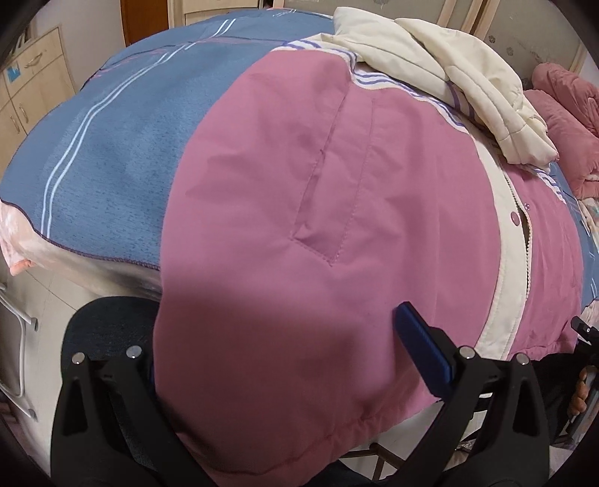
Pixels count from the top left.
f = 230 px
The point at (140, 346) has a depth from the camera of 6.4cm.
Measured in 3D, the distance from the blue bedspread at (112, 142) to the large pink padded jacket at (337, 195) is 17.3cm.
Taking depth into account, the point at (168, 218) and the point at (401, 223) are 11.2cm apart.
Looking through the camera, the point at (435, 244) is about 11.0cm away.
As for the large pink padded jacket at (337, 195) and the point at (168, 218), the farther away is the large pink padded jacket at (337, 195).
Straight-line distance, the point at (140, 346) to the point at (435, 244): 14.5cm.
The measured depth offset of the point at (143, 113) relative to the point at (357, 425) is 6.2cm.
